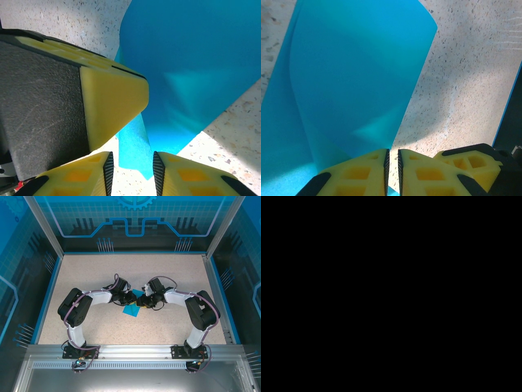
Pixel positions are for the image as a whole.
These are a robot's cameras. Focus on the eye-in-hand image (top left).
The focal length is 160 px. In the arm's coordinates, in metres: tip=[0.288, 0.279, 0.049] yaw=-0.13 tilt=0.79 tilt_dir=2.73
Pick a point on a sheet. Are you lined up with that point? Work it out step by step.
Sheet: at (191, 61)
Going straight down, the gripper lands at: (171, 134)
Offset right in the image ≈ 0.012 m
Offset up in the image ≈ 0.054 m
Image right, in the arm's axes = (cos(yaw), sin(yaw)) = (cos(-0.13), sin(-0.13)) = (0.992, -0.130)
Image up, in the arm's axes = (-sin(yaw), cos(yaw)) = (0.130, 0.992)
Move = offset right * image right + offset up * image up = 0.012 * (0.992, -0.130) + 0.054 * (0.130, 0.992) = (0.019, 0.052) m
Target = tip + move = (0.288, 0.279) + (0.019, 0.052) = (0.307, 0.331) m
Length of the move = sqrt(0.019^2 + 0.052^2) = 0.055 m
Lined up (within 0.02 m)? 0.055 >= 0.02, so no
